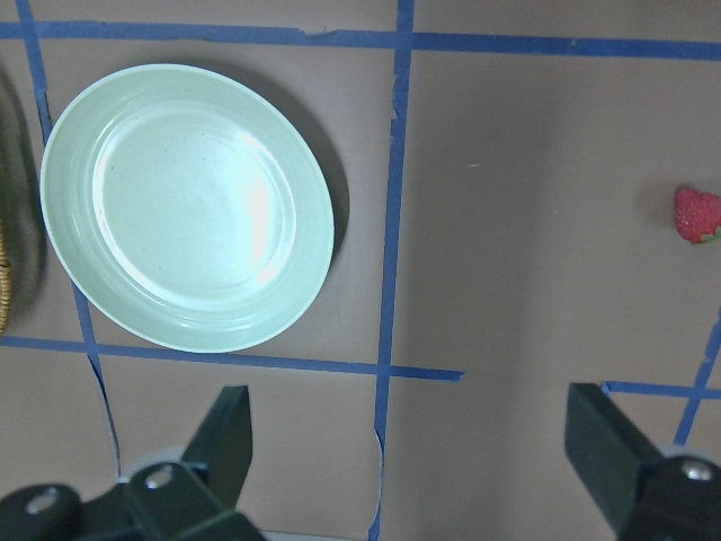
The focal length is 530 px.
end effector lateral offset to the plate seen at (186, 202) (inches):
left by 6
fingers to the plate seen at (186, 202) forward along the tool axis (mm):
216
